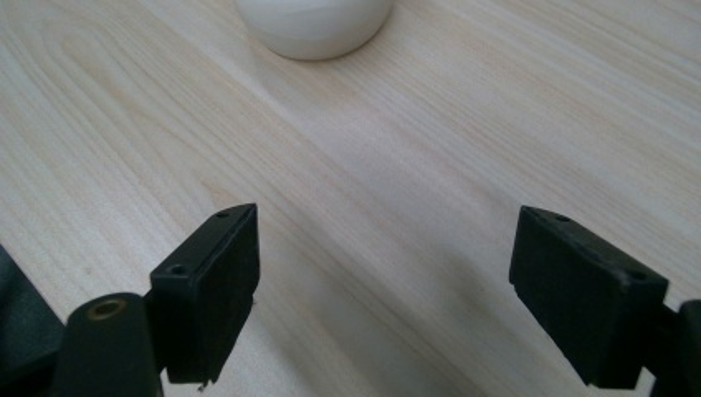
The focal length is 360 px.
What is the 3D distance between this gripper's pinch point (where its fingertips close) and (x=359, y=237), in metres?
0.017

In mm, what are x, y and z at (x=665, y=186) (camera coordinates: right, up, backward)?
(111, 5, -125)

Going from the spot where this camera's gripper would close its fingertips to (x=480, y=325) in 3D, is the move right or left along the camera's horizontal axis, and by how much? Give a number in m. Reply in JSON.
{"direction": "right", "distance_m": 0.034}

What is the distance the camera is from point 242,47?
153 millimetres

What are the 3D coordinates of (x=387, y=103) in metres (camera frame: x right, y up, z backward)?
(0.015, 0.038, -0.141)

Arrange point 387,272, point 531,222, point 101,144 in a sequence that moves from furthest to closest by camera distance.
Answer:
point 101,144
point 387,272
point 531,222

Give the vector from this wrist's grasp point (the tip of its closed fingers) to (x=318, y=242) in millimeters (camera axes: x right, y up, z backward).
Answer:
(-20, -7, -15)

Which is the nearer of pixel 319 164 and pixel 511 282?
pixel 511 282

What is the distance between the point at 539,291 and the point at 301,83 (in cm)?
11.3

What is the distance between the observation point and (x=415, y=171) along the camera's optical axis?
133mm

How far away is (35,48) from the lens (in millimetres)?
161

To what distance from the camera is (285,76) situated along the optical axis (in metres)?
0.148

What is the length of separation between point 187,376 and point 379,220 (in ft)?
0.257

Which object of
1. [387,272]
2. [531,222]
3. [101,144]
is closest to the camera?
[531,222]

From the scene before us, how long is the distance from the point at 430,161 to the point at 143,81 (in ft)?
0.409

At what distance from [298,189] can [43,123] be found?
114 mm

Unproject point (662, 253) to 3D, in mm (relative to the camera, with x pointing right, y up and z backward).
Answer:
(105, -18, -119)

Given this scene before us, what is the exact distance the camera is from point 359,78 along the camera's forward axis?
0.145 metres

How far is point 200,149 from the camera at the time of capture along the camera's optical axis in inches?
5.54

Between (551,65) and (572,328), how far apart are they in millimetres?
110

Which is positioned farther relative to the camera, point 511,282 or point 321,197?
point 321,197

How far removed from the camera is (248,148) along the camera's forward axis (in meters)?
0.140

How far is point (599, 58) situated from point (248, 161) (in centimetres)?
14.4

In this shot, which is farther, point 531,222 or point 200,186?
point 200,186

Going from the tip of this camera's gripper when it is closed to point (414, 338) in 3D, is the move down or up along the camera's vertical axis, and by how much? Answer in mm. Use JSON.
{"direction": "down", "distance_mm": 37}

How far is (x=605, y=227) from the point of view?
12.3 cm

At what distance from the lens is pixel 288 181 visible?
135 mm
